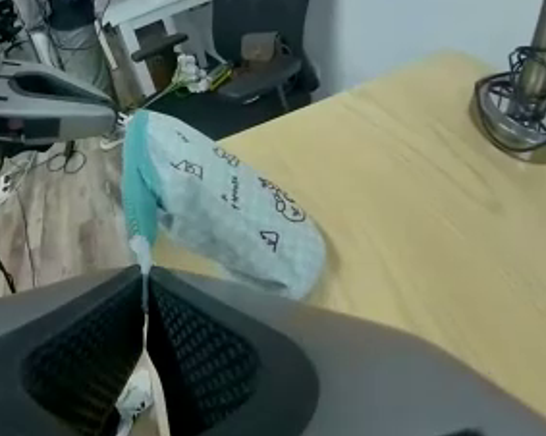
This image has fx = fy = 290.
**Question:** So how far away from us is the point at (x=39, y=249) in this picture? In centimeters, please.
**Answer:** 113.6 cm.

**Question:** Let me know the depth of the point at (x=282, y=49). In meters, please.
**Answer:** 0.846 m.

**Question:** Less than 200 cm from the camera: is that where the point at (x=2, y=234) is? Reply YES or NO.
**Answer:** YES.

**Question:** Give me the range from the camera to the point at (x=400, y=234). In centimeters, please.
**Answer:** 30.2 cm.

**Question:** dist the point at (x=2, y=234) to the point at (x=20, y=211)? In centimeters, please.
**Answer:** 17.3 cm.

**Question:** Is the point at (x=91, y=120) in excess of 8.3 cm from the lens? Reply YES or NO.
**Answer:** YES.

